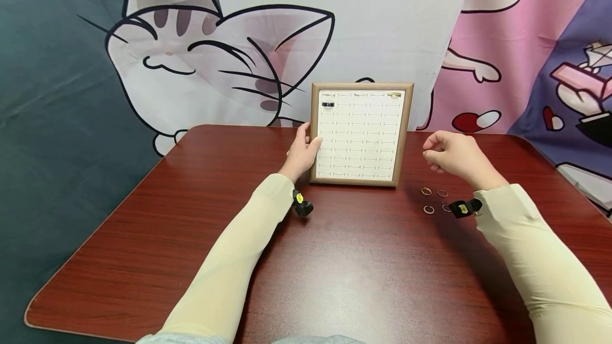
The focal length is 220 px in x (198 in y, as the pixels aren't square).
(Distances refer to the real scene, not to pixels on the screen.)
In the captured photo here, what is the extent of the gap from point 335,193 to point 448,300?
0.913 feet

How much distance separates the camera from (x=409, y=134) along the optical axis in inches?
26.89

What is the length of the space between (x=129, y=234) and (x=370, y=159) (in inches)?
20.61

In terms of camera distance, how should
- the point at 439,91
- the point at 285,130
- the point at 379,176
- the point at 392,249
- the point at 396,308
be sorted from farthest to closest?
the point at 285,130
the point at 439,91
the point at 379,176
the point at 392,249
the point at 396,308

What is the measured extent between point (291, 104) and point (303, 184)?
282mm

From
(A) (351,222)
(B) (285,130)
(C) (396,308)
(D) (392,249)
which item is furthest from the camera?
(B) (285,130)

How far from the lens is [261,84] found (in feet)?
2.004

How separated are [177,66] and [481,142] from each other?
2.792ft

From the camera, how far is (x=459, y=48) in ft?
1.621

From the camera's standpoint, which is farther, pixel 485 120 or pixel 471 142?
pixel 485 120

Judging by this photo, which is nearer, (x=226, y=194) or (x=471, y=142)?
(x=471, y=142)

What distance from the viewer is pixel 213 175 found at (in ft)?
1.852

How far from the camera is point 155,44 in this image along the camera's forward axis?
543 mm

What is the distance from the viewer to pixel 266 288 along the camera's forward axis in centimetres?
36.0

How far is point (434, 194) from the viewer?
1.604 feet

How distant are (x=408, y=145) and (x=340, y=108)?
0.291 meters

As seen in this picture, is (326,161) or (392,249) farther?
(326,161)

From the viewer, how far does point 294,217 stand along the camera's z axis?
17.97 inches

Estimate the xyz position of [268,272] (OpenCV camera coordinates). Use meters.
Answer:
(-0.067, 0.190, 0.380)

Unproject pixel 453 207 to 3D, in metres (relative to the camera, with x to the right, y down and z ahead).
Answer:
(0.248, 0.065, 0.379)

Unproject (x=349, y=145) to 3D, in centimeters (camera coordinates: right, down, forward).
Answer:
(9.0, -6.4, 47.7)

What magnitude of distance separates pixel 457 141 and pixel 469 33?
315 mm

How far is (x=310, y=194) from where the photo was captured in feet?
1.654
